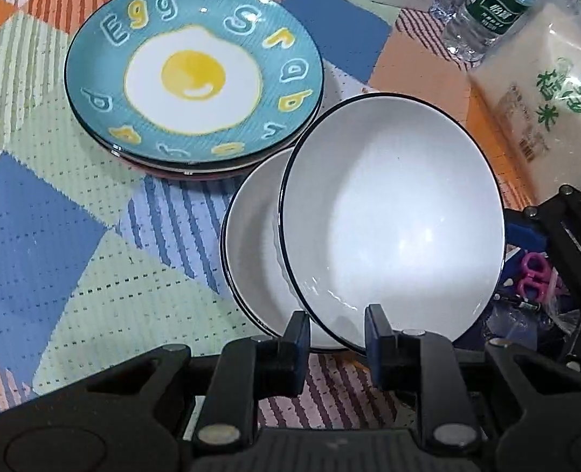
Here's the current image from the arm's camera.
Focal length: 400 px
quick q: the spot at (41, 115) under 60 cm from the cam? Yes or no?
Yes
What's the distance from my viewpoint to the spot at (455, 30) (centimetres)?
42.5 cm, roughly.
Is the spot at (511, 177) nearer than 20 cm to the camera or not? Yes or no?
No
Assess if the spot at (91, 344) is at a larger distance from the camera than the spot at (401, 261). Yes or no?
Yes
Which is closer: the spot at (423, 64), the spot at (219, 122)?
The spot at (219, 122).
